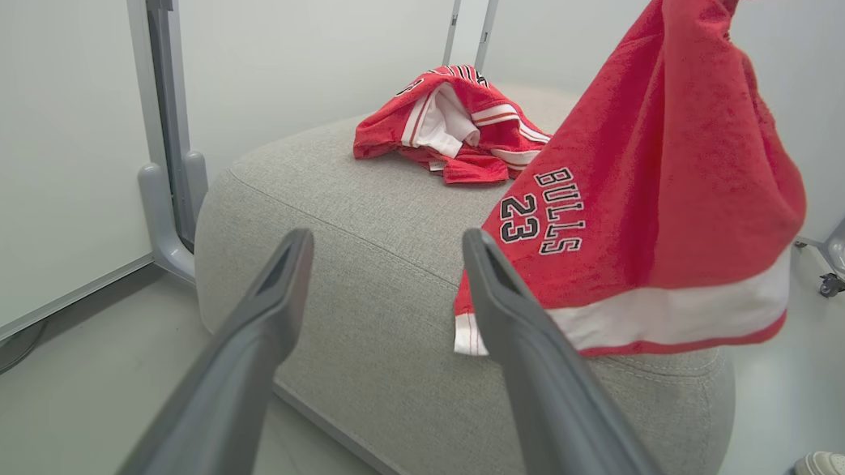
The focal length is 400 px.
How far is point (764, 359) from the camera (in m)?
0.770
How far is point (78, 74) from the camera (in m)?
0.486
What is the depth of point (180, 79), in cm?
61.0
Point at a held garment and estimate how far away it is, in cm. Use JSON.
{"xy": [651, 176], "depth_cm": 22.3}
